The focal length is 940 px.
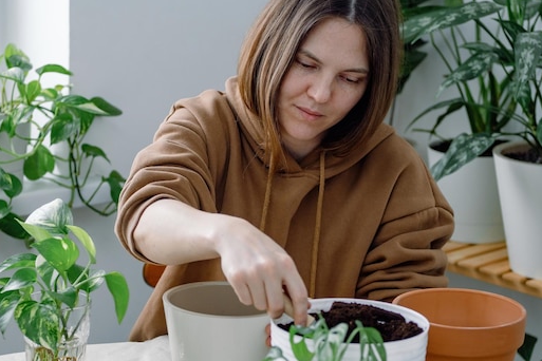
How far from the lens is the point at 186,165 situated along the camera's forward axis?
50.9 inches

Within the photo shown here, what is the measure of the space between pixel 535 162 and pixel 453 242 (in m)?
0.34

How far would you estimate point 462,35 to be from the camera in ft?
7.52

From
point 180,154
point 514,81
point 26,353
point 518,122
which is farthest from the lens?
point 518,122

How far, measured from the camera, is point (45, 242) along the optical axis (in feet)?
3.38

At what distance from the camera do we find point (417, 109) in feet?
7.99

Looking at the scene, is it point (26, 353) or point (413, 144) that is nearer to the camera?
point (26, 353)

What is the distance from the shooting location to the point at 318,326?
0.81m

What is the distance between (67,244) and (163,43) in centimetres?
113

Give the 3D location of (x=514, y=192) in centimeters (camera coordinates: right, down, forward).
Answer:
(49, 2, 189)

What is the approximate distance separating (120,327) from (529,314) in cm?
97

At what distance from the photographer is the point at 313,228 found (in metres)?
1.52

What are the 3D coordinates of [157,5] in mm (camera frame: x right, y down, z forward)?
(-251, -388, 2088)

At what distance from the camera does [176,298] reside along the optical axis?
1.04 meters

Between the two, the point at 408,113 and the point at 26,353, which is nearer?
the point at 26,353

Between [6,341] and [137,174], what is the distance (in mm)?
921

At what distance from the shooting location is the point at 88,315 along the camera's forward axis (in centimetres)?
109

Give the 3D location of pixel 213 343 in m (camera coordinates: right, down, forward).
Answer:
(-0.06, 0.17, 0.96)

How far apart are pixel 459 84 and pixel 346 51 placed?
0.92m

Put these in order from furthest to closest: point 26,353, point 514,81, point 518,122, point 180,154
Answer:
point 518,122 → point 514,81 → point 180,154 → point 26,353

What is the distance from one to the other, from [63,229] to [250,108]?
425 mm

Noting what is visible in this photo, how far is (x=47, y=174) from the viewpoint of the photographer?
2.07 metres

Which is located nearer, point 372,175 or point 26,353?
point 26,353
